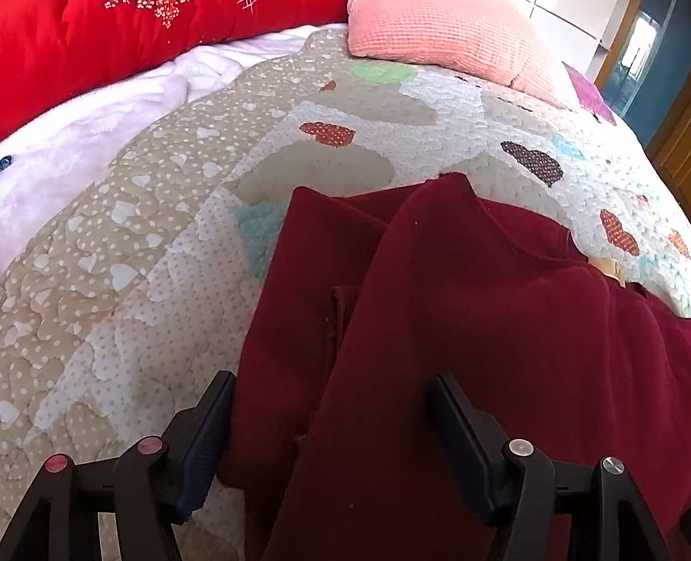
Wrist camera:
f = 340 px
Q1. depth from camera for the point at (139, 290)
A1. 14.4 centimeters

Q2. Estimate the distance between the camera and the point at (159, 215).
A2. 17.5 centimeters

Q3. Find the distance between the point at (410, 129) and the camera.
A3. 28.5 centimeters

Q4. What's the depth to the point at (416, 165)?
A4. 24.9 centimeters

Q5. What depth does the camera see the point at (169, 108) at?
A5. 25.2 centimeters

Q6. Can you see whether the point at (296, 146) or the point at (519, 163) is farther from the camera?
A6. the point at (519, 163)

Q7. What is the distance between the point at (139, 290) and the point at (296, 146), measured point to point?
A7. 15.3 centimeters

